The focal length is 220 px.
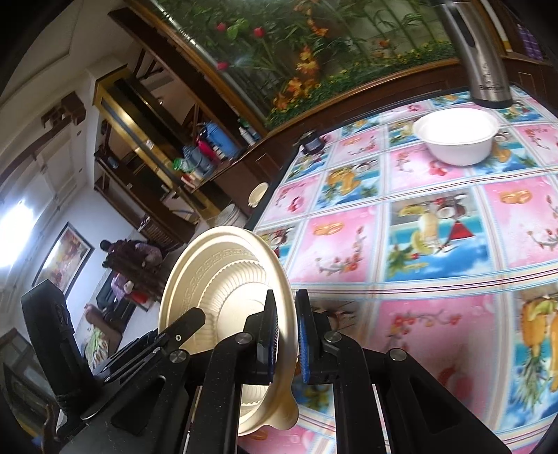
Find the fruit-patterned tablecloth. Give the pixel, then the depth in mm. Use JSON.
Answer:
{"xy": [419, 210], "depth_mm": 237}

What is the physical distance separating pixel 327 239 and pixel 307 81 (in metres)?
1.217

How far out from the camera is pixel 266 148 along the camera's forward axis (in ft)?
4.872

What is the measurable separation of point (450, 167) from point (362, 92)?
102.5cm

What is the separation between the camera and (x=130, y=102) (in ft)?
4.774

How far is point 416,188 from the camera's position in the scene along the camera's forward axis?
261 millimetres

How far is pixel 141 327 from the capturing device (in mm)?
2619

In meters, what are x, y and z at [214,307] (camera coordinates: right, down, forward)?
(-0.065, 0.062, 0.184)

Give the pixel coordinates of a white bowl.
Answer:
(457, 140)

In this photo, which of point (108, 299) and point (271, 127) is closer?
point (271, 127)

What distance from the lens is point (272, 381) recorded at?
0.222 feet

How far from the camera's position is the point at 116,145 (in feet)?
8.812

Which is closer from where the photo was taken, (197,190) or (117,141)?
(197,190)

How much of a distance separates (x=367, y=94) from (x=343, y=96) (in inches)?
5.69

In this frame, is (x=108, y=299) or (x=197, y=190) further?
(x=108, y=299)

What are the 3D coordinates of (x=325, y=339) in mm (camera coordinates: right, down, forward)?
(16, 39, 77)

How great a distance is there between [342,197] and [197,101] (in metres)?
1.571

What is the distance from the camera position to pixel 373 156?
15.00 inches

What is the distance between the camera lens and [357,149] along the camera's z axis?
1.447ft
